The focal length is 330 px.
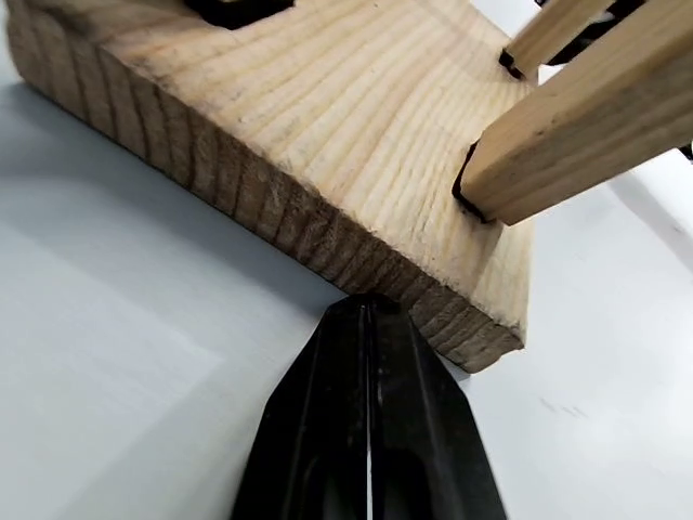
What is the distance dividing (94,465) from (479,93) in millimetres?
179

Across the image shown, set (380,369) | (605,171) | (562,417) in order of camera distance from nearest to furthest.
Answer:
(380,369) → (605,171) → (562,417)

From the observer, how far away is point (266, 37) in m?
0.091

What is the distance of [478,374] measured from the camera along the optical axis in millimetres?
110

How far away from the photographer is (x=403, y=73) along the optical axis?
0.122 meters

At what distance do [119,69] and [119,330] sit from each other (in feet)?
0.183

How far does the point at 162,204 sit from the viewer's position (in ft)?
0.285

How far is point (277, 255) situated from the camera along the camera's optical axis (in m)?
0.096

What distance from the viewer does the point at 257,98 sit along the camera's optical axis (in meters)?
0.077

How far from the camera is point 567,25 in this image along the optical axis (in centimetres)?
18.1

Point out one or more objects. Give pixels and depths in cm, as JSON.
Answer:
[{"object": "seat board", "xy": [325, 131], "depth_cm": 8.5}]

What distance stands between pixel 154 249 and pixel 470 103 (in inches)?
5.15

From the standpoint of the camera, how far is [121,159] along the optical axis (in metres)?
0.086

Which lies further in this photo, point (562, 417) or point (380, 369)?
point (562, 417)

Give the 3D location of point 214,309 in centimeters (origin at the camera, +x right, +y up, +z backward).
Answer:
(-3.6, -0.7, -8.2)

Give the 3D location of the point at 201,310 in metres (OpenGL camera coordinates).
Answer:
(-0.038, -0.007, -0.081)

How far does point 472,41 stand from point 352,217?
16.7 centimetres

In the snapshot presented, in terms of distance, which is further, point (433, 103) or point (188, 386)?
point (433, 103)
